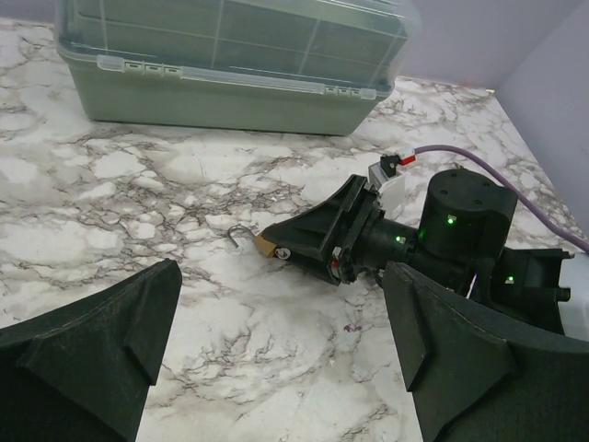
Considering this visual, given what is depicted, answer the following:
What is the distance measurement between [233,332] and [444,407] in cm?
32.6

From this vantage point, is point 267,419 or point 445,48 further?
point 445,48

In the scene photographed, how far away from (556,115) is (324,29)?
2.127 feet

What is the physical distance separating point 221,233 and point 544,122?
0.781 meters

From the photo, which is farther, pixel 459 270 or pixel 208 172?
pixel 208 172

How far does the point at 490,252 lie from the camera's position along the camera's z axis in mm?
304

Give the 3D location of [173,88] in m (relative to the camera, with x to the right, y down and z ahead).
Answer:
(-0.149, -0.164, 0.431)

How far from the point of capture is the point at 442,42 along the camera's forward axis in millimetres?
736

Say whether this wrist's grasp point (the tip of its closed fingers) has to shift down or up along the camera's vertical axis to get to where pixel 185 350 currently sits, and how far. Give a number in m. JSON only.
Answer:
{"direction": "down", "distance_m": 0.109}

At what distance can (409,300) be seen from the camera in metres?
0.122

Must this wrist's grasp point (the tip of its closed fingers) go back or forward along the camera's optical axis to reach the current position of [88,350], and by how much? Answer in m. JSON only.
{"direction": "back", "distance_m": 0.062}

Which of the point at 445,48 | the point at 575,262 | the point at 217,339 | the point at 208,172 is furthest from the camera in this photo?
the point at 445,48

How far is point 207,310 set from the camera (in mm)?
396

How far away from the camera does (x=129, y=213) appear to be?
42.1 centimetres

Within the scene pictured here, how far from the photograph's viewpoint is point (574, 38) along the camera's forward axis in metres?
0.744

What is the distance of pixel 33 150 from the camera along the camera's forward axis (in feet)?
1.377

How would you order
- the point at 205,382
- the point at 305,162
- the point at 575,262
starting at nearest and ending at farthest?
the point at 575,262
the point at 205,382
the point at 305,162

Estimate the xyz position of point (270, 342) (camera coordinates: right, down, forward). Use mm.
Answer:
(-31, 130, 402)

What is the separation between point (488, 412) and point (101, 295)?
10.2 cm

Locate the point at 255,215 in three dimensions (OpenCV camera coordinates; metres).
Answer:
(-0.056, -0.014, 0.478)

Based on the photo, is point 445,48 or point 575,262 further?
point 445,48

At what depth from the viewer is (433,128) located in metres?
0.721

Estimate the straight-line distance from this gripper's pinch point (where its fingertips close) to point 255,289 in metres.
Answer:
0.287

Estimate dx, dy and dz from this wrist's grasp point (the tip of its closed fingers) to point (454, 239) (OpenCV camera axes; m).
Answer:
(0.140, -0.007, 0.156)

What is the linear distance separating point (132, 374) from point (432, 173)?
62.8cm

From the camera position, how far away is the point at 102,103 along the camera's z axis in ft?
1.430

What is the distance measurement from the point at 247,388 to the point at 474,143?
0.658 m
